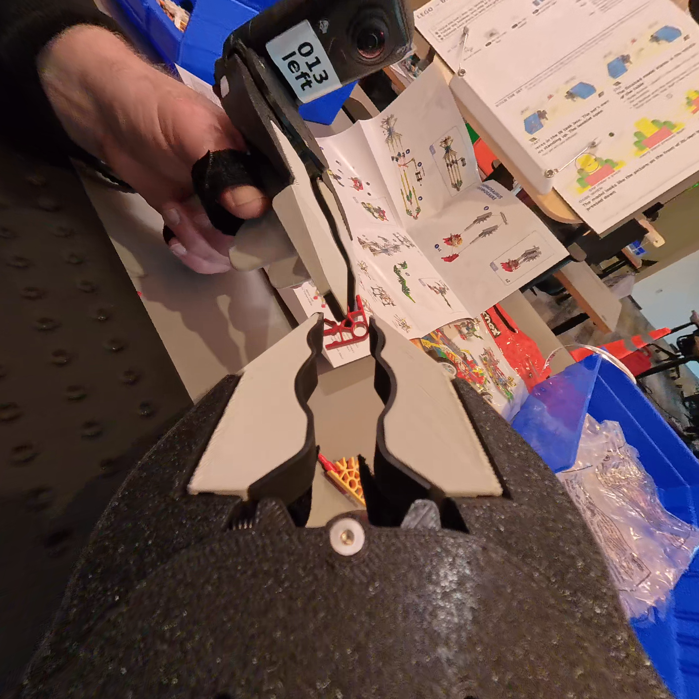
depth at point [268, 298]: 0.270 m
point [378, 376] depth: 0.112 m
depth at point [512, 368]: 0.443 m
